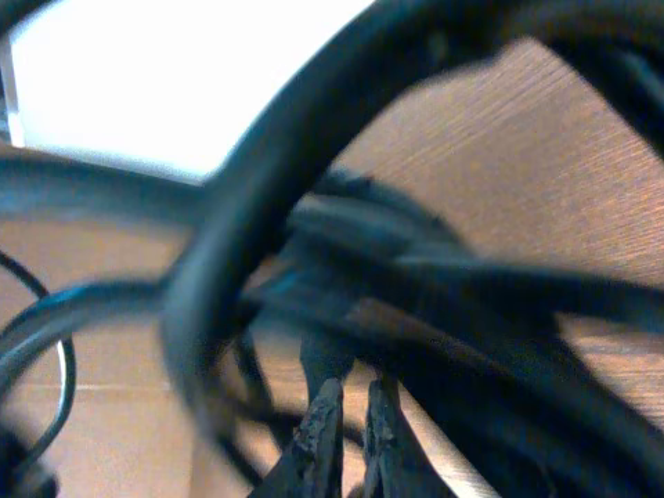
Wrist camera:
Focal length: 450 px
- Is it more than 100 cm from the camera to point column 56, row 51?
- Nope.
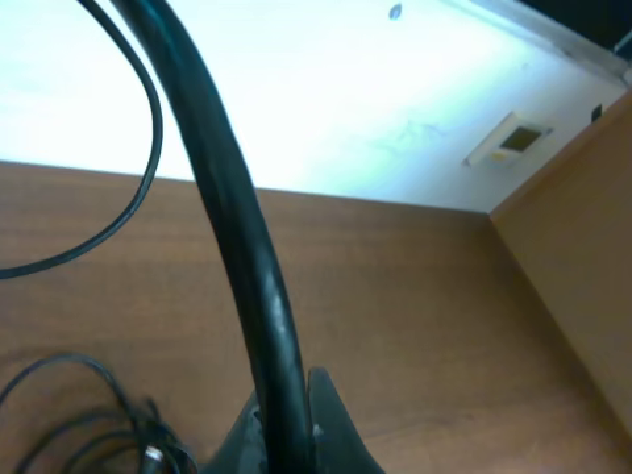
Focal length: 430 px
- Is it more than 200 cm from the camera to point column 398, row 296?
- Nope.
